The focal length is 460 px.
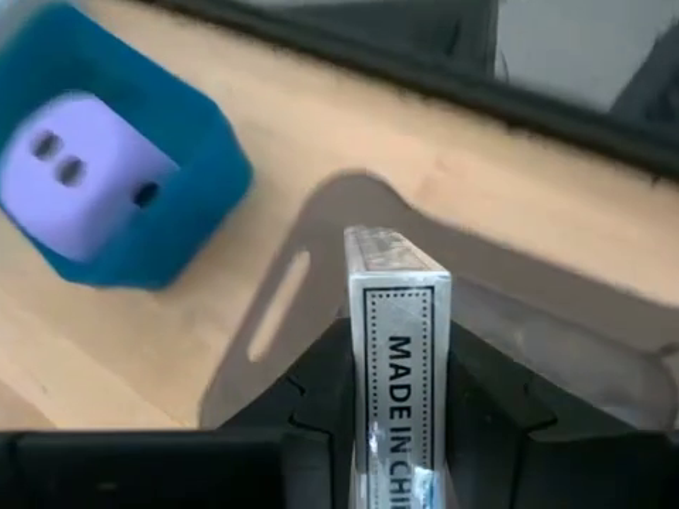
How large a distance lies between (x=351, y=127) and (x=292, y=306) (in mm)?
124

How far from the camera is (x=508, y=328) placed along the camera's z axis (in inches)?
9.34

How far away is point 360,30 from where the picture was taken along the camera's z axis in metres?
0.322

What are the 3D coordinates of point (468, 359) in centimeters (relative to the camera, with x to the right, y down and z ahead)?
(2.3, 1.8, 7.9)

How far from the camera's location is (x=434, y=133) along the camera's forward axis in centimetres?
28.4

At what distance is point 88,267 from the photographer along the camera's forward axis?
24.5cm

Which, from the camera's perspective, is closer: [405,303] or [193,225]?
[405,303]

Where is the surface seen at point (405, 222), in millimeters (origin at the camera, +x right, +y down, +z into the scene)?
(39, -19, 272)

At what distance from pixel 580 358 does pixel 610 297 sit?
34 millimetres

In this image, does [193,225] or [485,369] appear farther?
[193,225]

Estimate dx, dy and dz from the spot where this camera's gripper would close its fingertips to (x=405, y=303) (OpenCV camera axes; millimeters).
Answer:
(0, -10, -28)

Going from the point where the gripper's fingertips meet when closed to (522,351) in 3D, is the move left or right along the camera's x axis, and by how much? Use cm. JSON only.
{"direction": "right", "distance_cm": 8.2}

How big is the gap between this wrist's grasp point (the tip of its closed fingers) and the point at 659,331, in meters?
0.174

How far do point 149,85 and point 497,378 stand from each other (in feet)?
0.978

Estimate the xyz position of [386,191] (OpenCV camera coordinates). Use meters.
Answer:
(0.029, -0.039, 0.282)

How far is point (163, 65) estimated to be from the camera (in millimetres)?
366

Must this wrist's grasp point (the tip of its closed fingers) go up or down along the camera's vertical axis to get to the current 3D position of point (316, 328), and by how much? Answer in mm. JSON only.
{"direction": "down", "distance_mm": 25}

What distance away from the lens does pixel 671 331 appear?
0.209m

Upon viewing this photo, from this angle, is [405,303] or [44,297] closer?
[405,303]

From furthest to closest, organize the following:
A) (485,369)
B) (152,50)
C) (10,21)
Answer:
(152,50)
(10,21)
(485,369)

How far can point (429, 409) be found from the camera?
0.083m

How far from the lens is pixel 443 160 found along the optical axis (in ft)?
0.911

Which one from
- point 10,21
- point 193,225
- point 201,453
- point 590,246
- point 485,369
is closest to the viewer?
point 201,453

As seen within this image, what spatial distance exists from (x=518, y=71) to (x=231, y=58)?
209 millimetres

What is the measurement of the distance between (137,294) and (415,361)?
0.271 metres

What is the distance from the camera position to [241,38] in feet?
1.152
